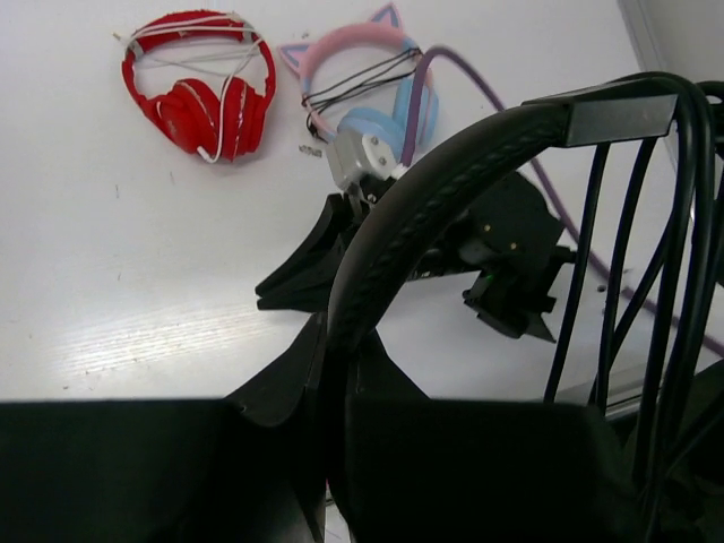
### Locate any headband and estimate the distance from the camera (inches).
[353, 36], 23.3 inches

### How far off is the spot at [37, 275] from whoever took this picture?
19.4 inches

### distance from camera to the spot at [253, 112]?
19.7 inches

